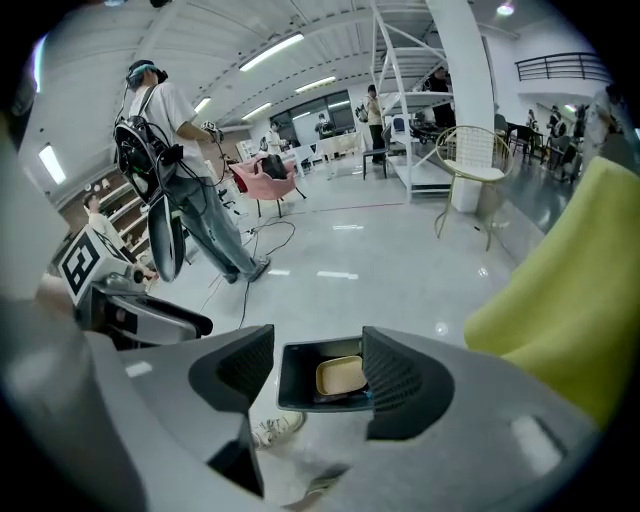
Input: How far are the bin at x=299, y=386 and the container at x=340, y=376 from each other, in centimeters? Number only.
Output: 15.8
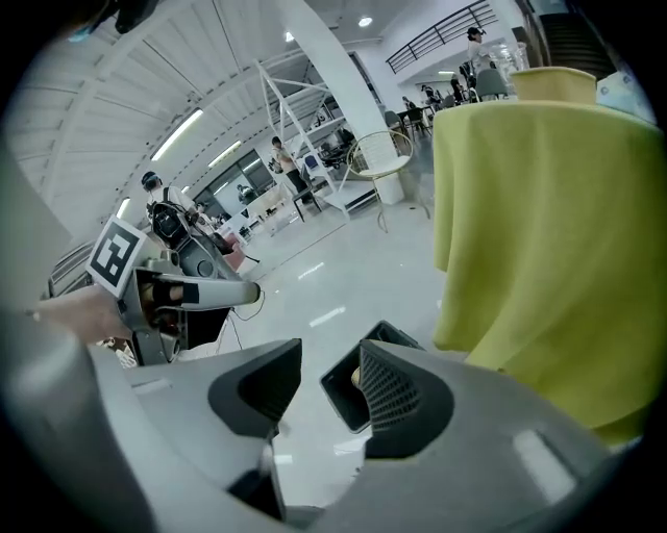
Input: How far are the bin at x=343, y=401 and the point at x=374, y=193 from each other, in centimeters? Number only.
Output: 189.8
